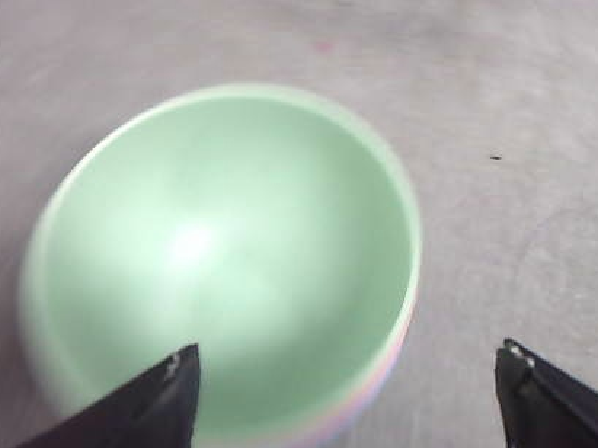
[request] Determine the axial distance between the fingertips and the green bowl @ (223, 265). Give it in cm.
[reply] About 17.6 centimetres.
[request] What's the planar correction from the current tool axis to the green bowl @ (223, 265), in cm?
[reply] Go 6.1 centimetres to the left and 5.5 centimetres down.
